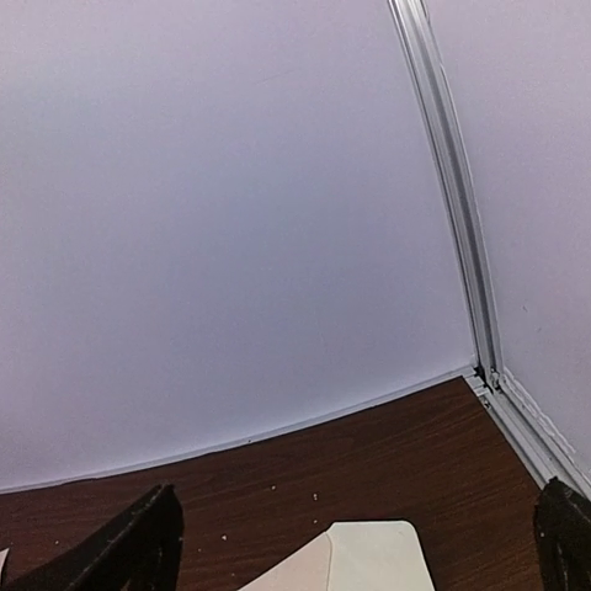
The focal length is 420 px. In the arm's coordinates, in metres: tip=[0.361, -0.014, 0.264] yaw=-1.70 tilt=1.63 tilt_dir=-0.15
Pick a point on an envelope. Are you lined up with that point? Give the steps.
Envelope: pixel (360, 554)
Going straight down, the gripper lands: below the image
Gap right in the image ≈ -0.073 m
Gap up in the image ≈ 0.163 m
Image right, in the arm's axes = (cos(yaw), sin(yaw)) = (cos(-1.70), sin(-1.70)) = (-0.129, -0.992)
Image up, in the arm's axes = (-sin(yaw), cos(yaw)) = (0.992, -0.129)
Move = gap right × image right + gap up × image up = -0.073 × (-0.129, -0.992) + 0.163 × (0.992, -0.129) = (0.171, 0.051) m
Target = tip + move = (0.361, -0.014) + (0.171, 0.051) = (0.532, 0.037) m
Length of the move = √(0.171² + 0.051²) = 0.178 m
Lined up (within 0.02 m)? 0.178 ≥ 0.02, so no
